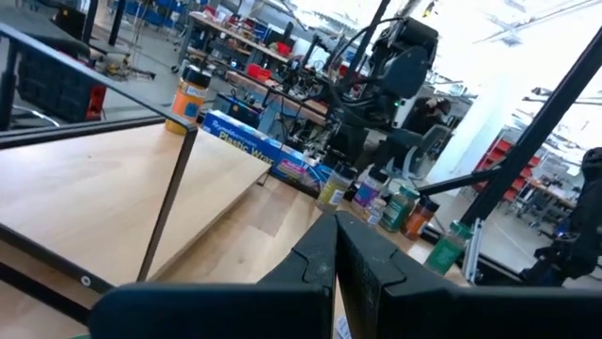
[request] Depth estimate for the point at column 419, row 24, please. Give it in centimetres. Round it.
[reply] 51 centimetres, roughly.
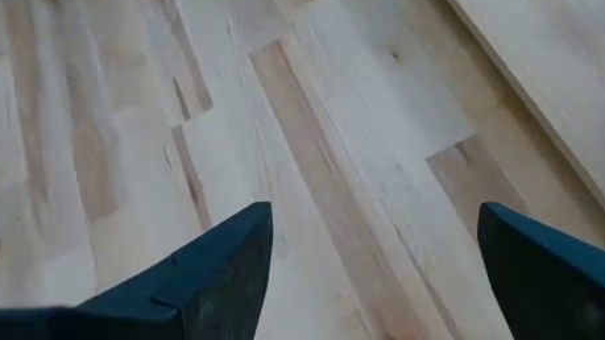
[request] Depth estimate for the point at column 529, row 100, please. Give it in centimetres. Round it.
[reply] 26 centimetres, roughly.
